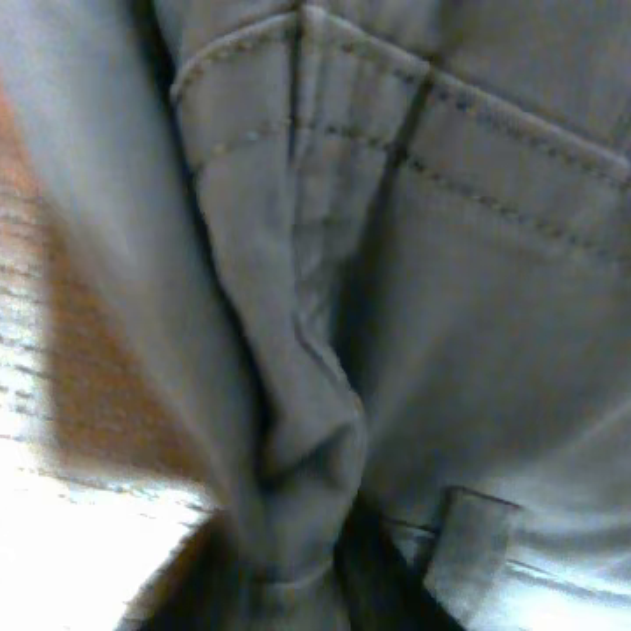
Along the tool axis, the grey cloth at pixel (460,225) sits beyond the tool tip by 0.7 cm.
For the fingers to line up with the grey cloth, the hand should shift 2.4 cm right.
